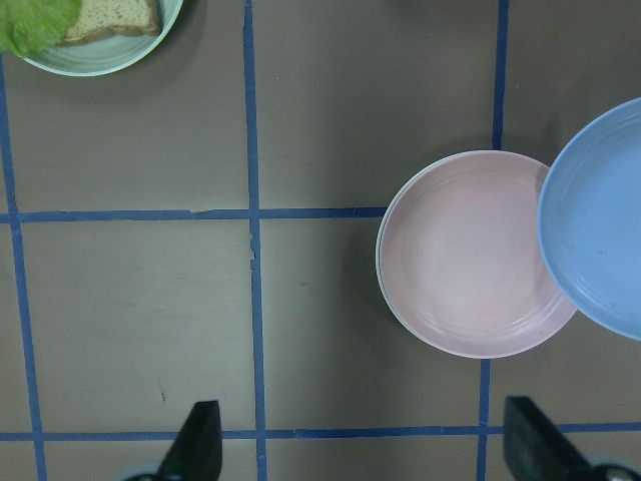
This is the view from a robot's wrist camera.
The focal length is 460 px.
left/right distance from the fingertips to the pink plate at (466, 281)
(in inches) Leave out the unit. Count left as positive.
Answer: -5.2
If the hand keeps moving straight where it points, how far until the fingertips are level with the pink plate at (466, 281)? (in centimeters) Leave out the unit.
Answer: 31.5
